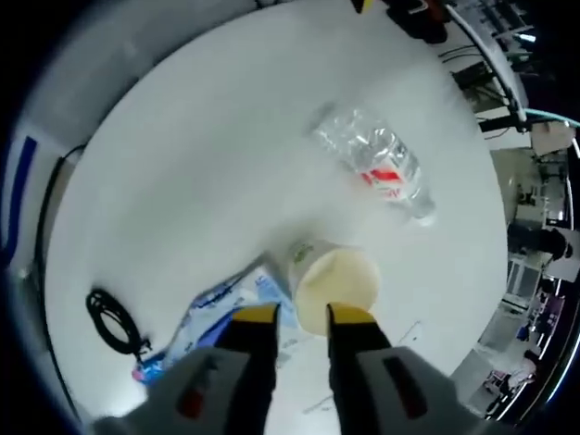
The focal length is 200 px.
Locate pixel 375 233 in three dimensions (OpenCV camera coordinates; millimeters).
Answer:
(104, 20, 220)

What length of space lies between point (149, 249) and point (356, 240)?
0.782 ft

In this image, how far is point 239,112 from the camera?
180 millimetres

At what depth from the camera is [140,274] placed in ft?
0.567

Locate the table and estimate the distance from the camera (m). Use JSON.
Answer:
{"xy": [181, 161], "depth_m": 0.174}

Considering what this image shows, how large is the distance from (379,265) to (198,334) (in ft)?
0.796

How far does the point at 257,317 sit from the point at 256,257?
10.7 cm

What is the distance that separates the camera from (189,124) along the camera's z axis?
171mm

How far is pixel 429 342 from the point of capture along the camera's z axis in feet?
0.914

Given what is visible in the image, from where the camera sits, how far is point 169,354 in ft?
0.565

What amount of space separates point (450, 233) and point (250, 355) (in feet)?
1.155

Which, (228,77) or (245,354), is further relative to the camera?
(228,77)

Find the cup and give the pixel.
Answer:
[331, 279]

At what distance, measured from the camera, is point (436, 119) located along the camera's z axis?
0.229 meters

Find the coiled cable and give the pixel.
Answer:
[114, 320]

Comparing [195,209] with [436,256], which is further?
[436,256]

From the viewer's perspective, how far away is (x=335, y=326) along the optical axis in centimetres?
8.2

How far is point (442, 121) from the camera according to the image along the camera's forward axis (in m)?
0.232

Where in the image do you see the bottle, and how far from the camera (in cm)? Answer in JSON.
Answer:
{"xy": [377, 167], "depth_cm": 16.3}

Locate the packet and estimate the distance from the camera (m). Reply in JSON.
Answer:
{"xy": [224, 309], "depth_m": 0.187}

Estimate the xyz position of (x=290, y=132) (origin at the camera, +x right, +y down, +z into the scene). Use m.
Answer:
(0.000, -0.089, 0.191)

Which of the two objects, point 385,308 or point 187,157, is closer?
point 187,157
